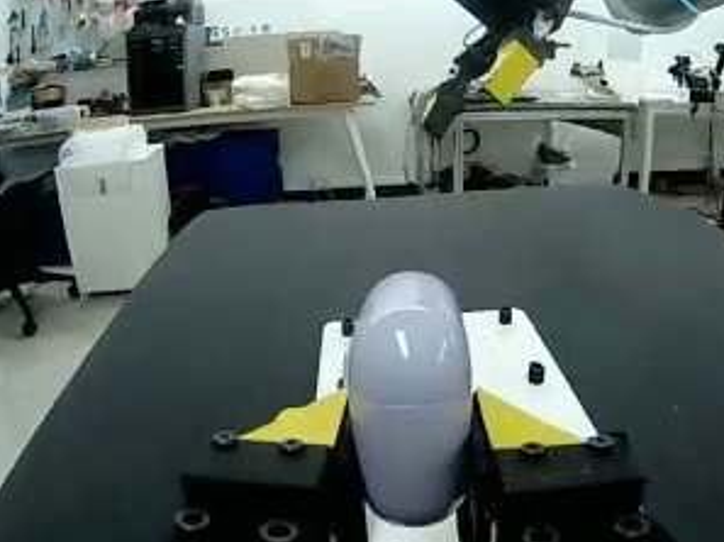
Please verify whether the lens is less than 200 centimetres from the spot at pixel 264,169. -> No
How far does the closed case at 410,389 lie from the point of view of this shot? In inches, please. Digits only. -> 3.7
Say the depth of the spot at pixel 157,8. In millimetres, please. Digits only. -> 2391
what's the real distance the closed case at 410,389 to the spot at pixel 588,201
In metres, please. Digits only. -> 0.690
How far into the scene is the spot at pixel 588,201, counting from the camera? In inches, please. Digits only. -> 27.3
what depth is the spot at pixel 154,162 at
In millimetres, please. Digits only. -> 2127
